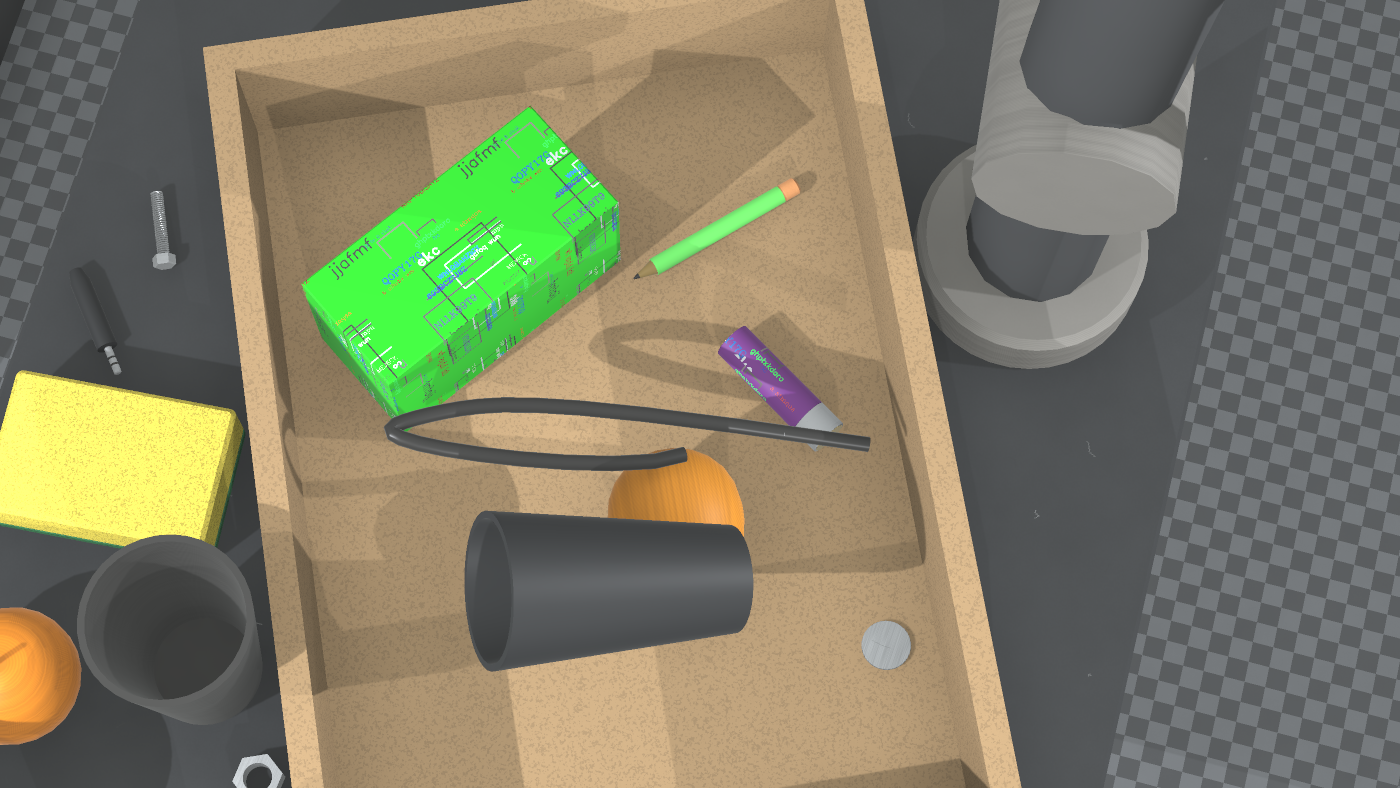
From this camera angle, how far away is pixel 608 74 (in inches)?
50.54

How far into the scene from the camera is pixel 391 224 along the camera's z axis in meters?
1.185

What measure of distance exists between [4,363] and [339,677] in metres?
0.808

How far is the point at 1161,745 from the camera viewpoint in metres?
1.853

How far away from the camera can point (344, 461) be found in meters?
1.232

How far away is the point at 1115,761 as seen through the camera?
6.066 ft

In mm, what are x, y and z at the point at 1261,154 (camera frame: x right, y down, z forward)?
(415, -177, 1984)

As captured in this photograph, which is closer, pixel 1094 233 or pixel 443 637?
pixel 1094 233

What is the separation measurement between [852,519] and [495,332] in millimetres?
184

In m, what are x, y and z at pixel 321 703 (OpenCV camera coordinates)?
(-0.164, 0.134, 1.162)

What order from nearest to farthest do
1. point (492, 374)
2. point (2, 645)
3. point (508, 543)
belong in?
point (508, 543) → point (2, 645) → point (492, 374)

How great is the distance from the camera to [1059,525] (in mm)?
1231

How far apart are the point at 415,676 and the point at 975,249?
0.318m

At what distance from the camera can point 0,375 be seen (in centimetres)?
191.9

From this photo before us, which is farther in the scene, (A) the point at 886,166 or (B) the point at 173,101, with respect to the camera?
(B) the point at 173,101

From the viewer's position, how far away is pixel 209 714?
1158 mm

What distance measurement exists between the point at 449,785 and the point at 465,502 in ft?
0.425
